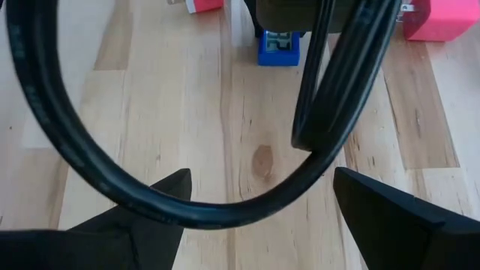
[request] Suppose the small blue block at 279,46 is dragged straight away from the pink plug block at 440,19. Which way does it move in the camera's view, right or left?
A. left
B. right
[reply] A
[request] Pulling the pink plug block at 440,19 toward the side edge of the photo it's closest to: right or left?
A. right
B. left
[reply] A
